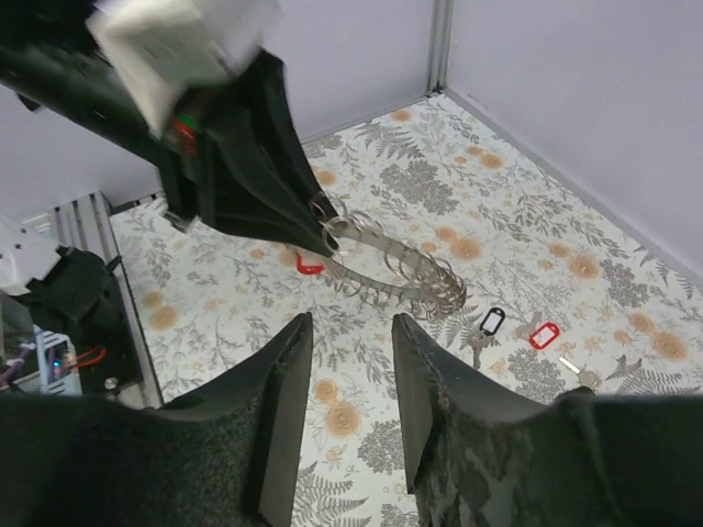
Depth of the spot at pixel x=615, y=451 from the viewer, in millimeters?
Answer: It's roughly 32 millimeters from the lens.
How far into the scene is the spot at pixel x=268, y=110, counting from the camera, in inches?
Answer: That's 8.3 inches.
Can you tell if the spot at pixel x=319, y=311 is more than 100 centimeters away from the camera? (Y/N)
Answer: N.
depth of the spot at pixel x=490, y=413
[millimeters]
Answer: I'd say 65 millimeters.
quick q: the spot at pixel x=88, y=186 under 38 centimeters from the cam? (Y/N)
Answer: N.
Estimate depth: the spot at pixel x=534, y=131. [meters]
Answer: Somewhere near 0.790 meters.
